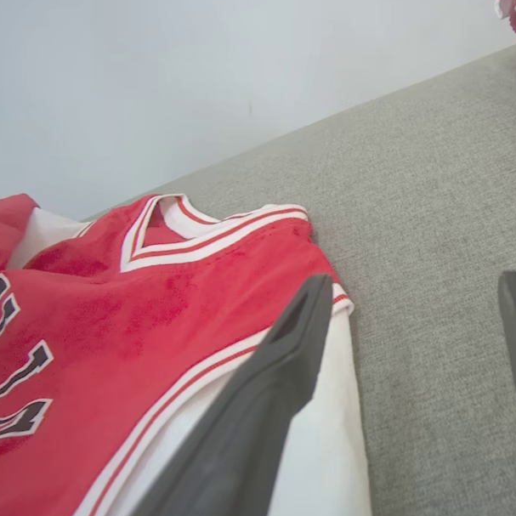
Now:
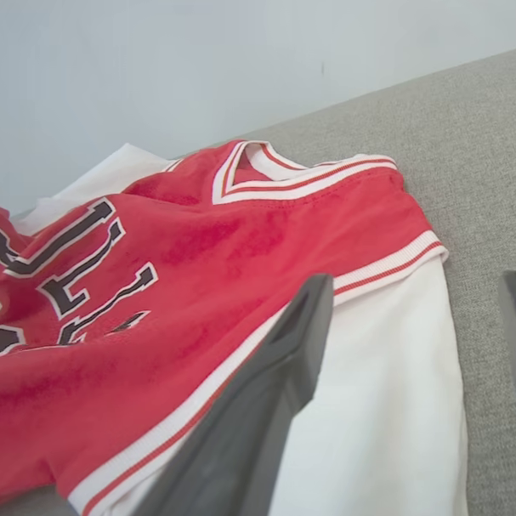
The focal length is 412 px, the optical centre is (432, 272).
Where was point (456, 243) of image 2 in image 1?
[362, 295]
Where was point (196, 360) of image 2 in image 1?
[86, 456]
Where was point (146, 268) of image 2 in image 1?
[39, 347]
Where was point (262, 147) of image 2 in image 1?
[177, 200]
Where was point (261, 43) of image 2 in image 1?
[181, 87]
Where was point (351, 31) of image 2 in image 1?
[273, 67]
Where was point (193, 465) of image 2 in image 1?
on the gripper
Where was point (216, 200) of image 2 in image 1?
[124, 265]
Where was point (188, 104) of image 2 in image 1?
[111, 155]
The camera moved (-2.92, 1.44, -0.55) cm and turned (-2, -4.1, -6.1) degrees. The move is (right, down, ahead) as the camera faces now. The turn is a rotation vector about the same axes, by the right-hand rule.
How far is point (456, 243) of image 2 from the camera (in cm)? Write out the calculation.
Match in image 1: (362, 295)
Lens distortion: small
Corrected for the turn = (362, 295) rotated by (2, 4.1, 6.1) degrees = (391, 275)
Shift in x = 391 - 456 = -65 px
Pixels from centre = 391 - 432 = -41 px
Depth = (focal length * move right - pixels from centre * move ahead) / shift = (412 * (-2.92) - (-41) * (-0.55)) / (-65) = (-1203.04 - 22.55) / (-65) = -1225.59 / (-65) = 18.9 cm
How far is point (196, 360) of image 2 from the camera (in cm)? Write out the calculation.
Match in image 1: (86, 456)
Lens distortion: too large to triangulate
Depth by eye: about 16.5 cm
